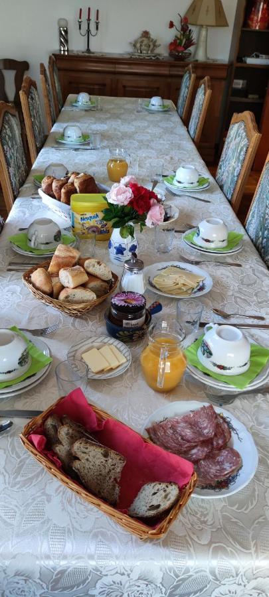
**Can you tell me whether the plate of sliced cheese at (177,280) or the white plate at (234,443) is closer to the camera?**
white plate

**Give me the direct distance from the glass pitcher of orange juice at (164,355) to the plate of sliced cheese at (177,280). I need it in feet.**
1.5

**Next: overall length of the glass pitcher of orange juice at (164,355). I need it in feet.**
0.5

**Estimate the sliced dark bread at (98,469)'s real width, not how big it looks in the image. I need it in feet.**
0.3

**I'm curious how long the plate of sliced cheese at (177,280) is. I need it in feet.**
0.6

